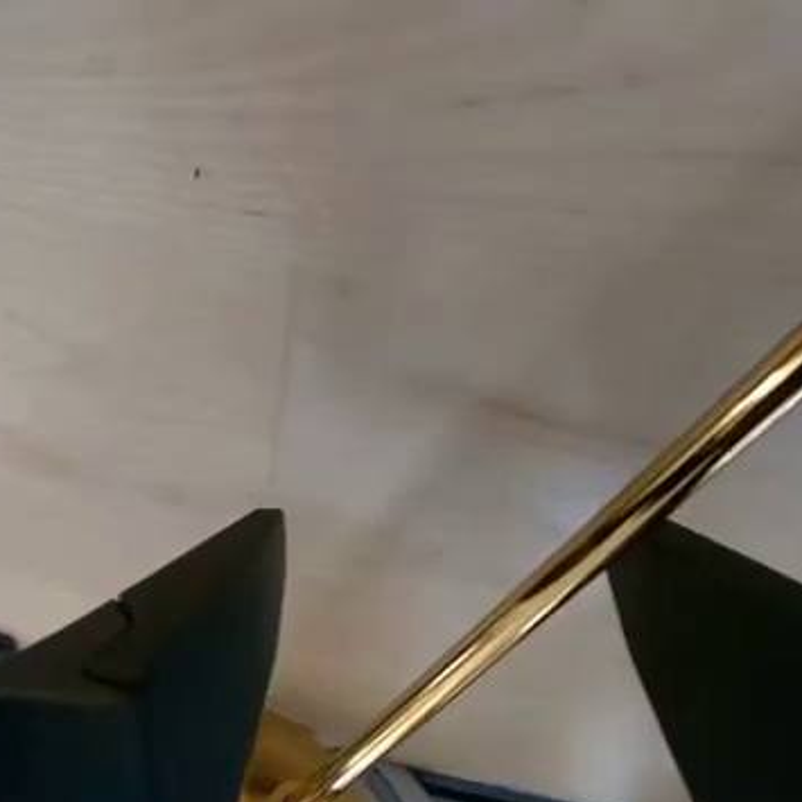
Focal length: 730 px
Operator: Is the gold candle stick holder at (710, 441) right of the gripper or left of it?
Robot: right
